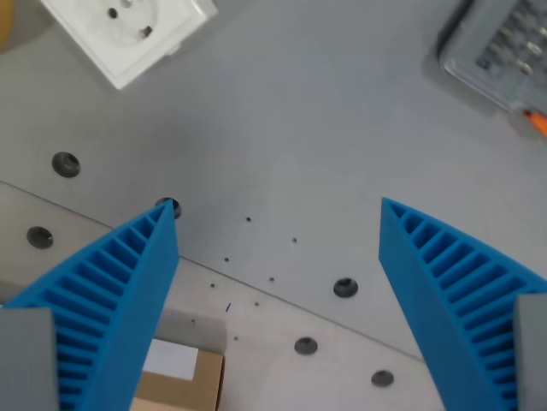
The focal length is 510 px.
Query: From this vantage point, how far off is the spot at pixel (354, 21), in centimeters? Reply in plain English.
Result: The depth of the spot at pixel (354, 21) is 30.0 cm.
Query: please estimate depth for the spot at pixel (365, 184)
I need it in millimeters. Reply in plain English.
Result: Measured from the camera, the spot at pixel (365, 184) is 345 mm away.
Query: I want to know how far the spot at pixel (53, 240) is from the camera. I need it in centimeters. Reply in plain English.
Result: Along the camera's viewing axis, the spot at pixel (53, 240) is 36.3 cm out.
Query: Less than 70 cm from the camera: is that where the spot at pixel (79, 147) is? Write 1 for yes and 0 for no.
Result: 1
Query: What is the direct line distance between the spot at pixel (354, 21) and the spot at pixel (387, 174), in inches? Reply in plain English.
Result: The direct distance between the spot at pixel (354, 21) and the spot at pixel (387, 174) works out to 3.9 in.
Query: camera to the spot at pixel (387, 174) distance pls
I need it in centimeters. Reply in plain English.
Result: The z-distance from the camera to the spot at pixel (387, 174) is 34.2 cm.
